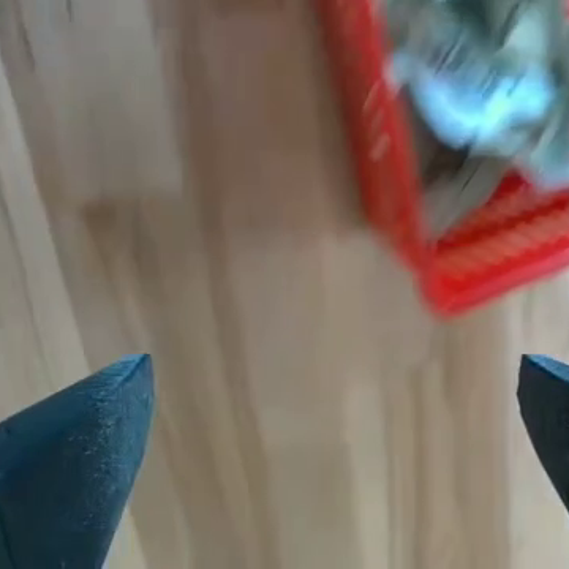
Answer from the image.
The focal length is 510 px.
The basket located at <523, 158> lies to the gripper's right.
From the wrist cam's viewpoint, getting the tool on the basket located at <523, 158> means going up.
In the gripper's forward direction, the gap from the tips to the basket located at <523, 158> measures eight centimetres.
